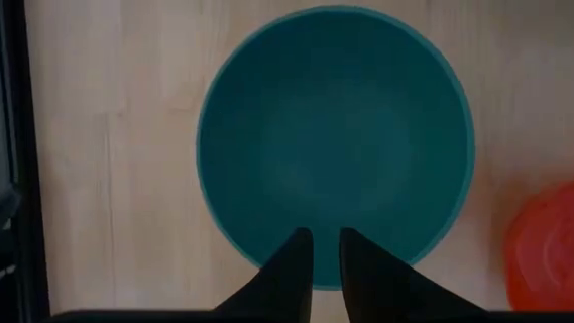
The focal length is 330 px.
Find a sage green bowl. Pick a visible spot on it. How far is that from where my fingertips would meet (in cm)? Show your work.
Where the fingertips would meet: at (329, 242), depth ~ 11.0 cm
Sage green bowl: at (335, 140), depth ~ 23.2 cm
Forward = object depth - fingertip depth = 23.2 - 11.0 = 12.2 cm
Right of the fingertips ~ 1.6 cm
Down from the fingertips ~ -5.0 cm
Total distance = sqrt(forward**2 + right**2 + down**2) = sqrt(12.2**2 + 1.6**2 + (-5.0)**2) = 13.3 cm
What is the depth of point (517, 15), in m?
0.201
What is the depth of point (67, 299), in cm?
35.8
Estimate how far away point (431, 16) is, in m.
0.216
